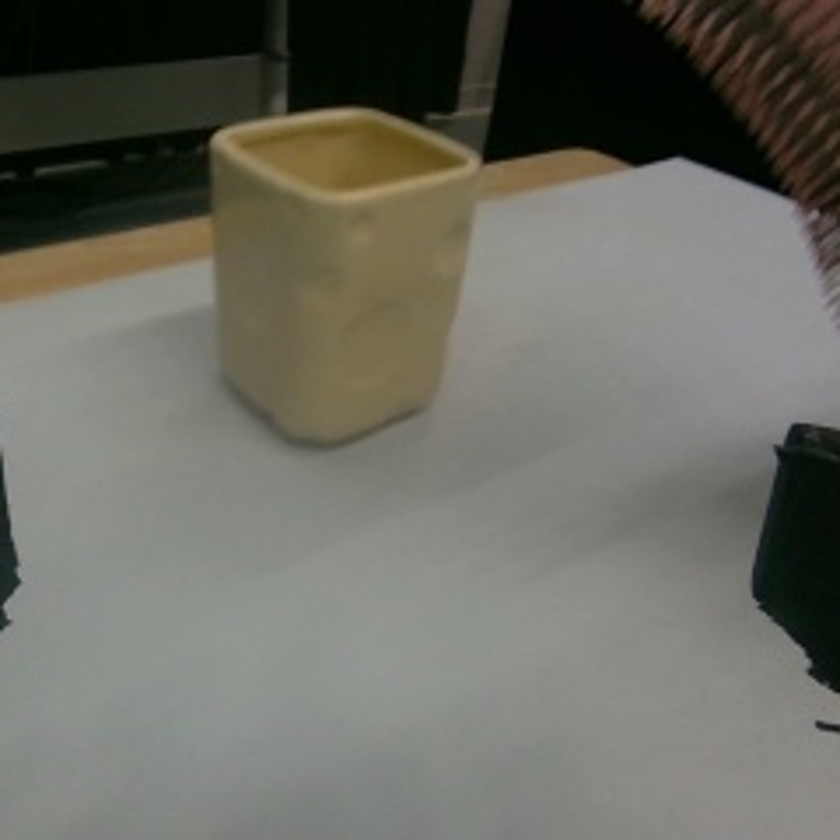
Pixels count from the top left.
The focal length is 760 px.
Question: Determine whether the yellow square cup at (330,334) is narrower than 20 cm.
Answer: Yes.

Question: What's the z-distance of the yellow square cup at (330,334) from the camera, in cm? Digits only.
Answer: 27.6

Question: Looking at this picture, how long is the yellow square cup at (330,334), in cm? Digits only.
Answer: 13.8

